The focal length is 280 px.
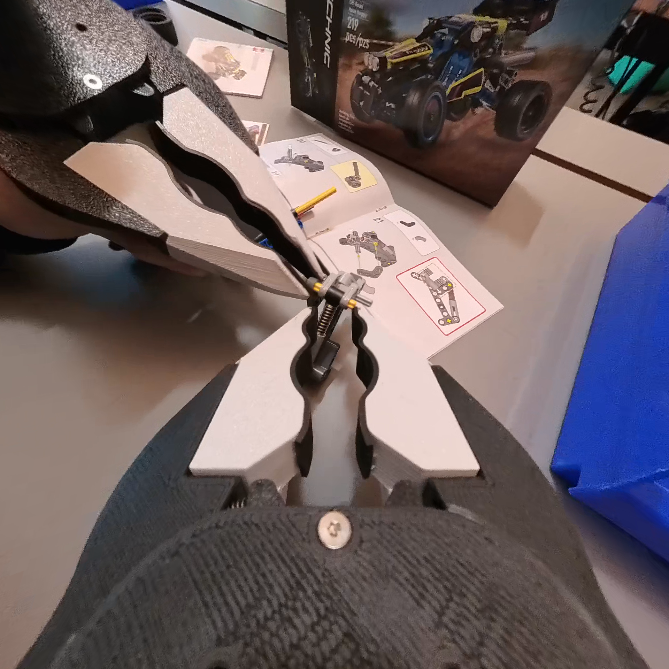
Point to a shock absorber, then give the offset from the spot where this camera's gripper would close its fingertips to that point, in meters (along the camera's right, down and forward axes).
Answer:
(325, 325), offset (-0.005, 0.010, -0.003)

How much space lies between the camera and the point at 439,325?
0.661ft

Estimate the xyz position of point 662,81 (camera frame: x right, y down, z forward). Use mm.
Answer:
(2059, -1585, 1760)

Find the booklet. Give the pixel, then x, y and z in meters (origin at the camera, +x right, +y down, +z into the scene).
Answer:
(401, 325), at (0.048, -0.006, 0.198)

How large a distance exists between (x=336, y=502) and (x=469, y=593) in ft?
0.367

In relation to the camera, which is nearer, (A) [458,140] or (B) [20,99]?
(B) [20,99]

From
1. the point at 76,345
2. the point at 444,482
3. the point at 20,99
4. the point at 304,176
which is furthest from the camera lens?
the point at 304,176

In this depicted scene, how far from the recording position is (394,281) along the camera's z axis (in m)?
0.215

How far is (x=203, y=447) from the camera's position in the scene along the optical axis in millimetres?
68

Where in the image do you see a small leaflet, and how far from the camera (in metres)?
(231, 68), 0.355 metres

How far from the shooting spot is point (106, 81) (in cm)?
10.9

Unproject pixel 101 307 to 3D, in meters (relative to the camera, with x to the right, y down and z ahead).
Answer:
(-0.150, -0.017, 0.181)

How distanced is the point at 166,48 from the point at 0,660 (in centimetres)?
25.6

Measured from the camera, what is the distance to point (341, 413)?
0.540 feet

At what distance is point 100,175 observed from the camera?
0.105 m

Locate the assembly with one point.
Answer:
[344,287]

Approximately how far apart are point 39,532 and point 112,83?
192 millimetres

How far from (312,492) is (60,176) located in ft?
0.551

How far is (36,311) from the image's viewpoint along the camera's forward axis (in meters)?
0.175

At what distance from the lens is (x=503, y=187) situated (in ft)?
0.835

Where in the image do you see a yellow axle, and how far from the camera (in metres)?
[315, 201], 0.212 metres
